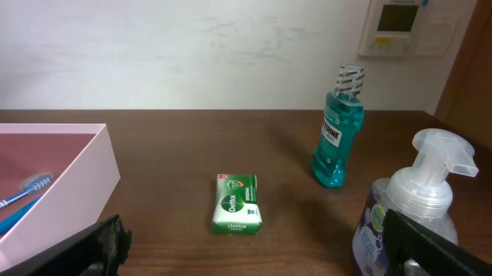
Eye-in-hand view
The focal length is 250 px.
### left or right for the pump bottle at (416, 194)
right

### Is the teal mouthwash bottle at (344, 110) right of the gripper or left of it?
right

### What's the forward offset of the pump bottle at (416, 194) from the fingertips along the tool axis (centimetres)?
8.5 centimetres

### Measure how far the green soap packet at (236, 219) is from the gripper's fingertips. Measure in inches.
7.9 inches

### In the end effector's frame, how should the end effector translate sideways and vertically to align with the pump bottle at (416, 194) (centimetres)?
13.4 centimetres right; 4.9 centimetres down

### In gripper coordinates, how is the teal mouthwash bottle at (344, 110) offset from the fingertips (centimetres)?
13.0 centimetres right; 3.2 centimetres down; 24.3 centimetres forward

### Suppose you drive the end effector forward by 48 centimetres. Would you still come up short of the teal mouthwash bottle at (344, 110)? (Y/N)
N

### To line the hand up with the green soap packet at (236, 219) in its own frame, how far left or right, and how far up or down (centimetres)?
0.9 centimetres left; 13.4 centimetres down

